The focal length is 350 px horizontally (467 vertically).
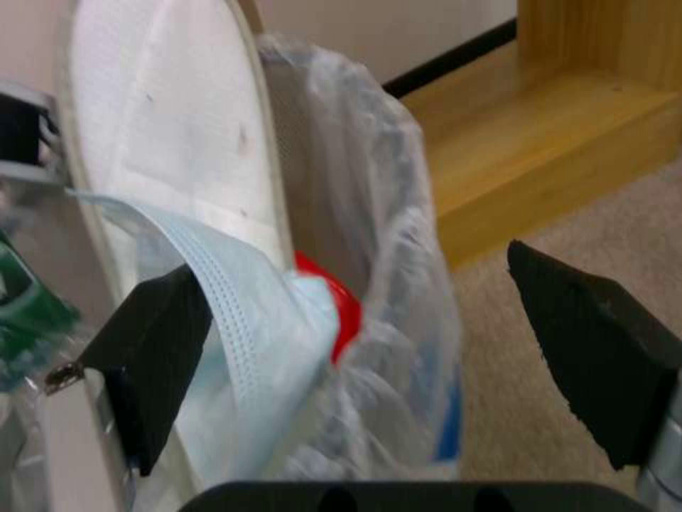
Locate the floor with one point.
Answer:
[497, 398]

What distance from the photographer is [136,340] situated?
0.079 meters

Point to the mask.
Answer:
(234, 306)

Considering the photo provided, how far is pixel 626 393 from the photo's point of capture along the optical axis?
0.078 m

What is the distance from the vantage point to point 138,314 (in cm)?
8.6
